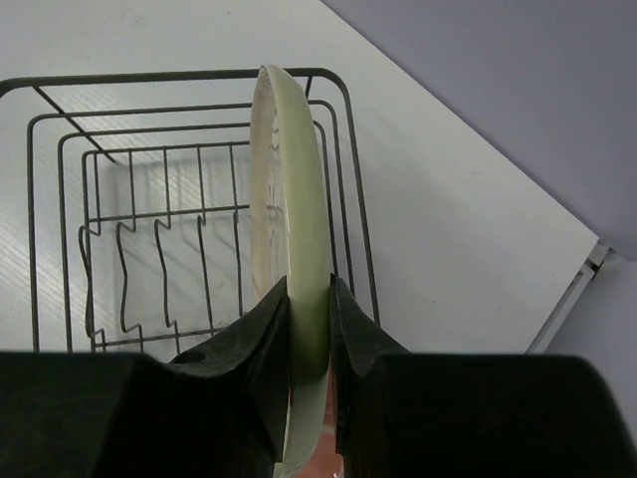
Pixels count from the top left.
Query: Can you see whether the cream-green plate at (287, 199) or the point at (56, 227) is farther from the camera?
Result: The point at (56, 227)
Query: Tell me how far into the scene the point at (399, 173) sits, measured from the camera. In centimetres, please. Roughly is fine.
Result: 41cm
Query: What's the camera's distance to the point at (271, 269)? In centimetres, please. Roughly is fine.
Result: 25cm
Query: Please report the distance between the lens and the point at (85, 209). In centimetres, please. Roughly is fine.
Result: 36cm
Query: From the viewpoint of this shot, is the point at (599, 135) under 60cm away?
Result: Yep
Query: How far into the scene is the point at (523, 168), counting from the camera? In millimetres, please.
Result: 424mm
